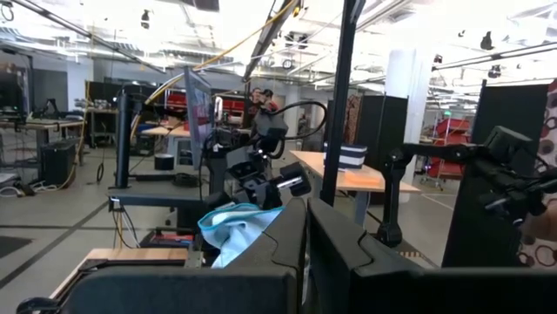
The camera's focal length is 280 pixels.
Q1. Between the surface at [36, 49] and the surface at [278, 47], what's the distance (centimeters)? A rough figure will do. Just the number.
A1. 433

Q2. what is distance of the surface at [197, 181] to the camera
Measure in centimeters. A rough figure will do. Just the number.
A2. 140

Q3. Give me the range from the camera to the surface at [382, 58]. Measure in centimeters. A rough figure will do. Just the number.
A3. 516

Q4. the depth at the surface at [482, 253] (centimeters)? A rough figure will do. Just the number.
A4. 212

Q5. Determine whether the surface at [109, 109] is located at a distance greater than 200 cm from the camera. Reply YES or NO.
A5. YES

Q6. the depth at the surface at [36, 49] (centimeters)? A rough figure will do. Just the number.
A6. 492

